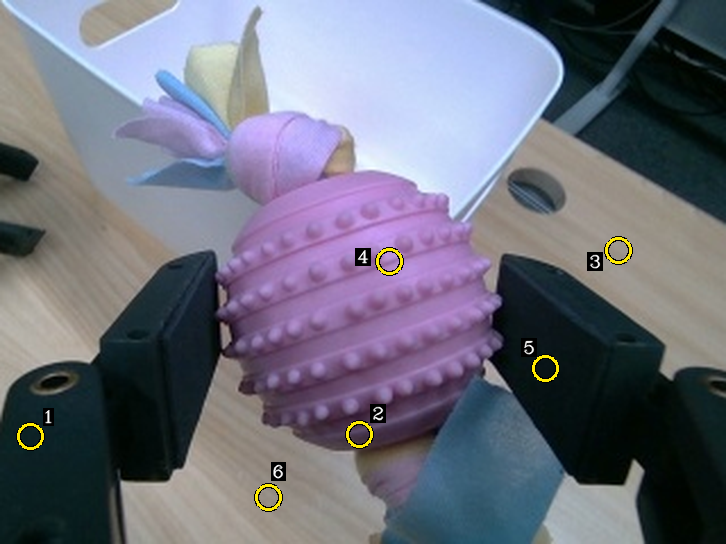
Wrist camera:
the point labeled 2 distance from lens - 3.4 inches
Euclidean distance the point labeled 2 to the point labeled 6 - 8.1 inches
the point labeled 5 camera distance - 3.3 inches
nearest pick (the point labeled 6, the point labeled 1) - The point labeled 1
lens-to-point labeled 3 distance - 15.9 inches
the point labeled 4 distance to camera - 3.3 inches
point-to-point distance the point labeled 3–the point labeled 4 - 14.7 inches
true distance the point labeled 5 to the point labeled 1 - 2.9 inches
